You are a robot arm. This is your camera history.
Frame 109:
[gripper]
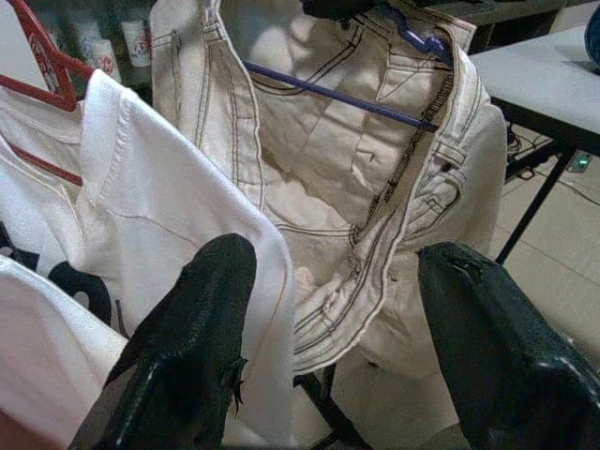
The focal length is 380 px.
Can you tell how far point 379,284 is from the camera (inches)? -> 12.6 inches
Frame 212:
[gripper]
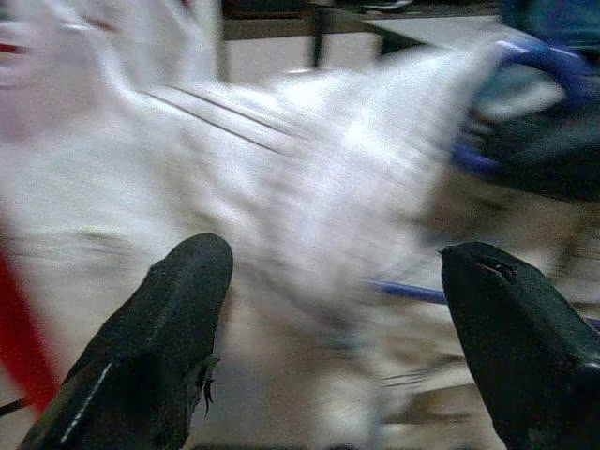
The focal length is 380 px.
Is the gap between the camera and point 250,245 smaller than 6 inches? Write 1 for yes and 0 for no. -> 1
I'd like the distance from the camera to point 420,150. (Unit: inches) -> 4.2 inches
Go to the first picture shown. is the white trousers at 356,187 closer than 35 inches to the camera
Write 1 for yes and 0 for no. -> 1
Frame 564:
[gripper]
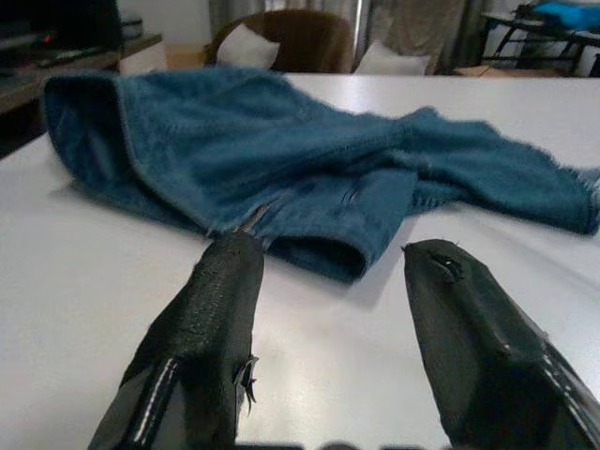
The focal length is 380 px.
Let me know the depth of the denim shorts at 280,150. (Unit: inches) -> 12.2 inches
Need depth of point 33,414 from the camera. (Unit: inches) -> 6.2 inches
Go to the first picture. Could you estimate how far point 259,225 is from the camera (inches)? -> 6.5 inches
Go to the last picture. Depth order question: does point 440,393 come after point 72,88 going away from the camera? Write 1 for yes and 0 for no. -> 0
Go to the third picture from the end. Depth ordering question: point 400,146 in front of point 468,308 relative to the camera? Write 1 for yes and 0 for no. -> 0
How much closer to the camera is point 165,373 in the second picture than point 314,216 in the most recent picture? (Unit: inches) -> 6.7 inches
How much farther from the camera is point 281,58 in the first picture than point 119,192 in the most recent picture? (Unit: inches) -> 2.7 inches
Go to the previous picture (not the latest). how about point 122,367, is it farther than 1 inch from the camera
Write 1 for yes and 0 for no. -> 1
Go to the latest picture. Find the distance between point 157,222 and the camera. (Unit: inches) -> 10.9 inches
